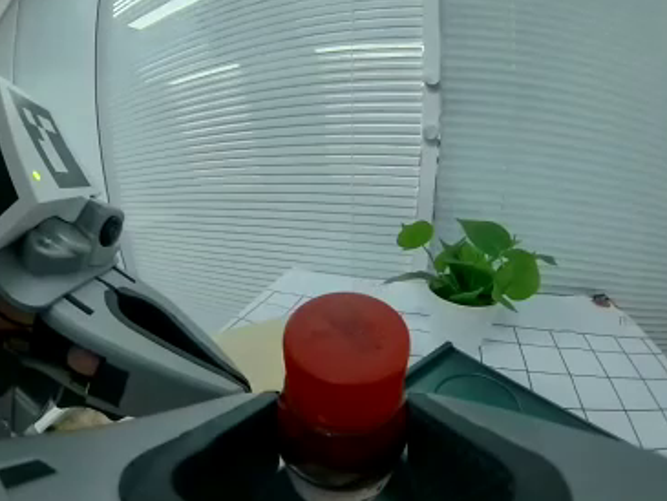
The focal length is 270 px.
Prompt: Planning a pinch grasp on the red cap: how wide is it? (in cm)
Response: Somewhere near 3.4 centimetres.

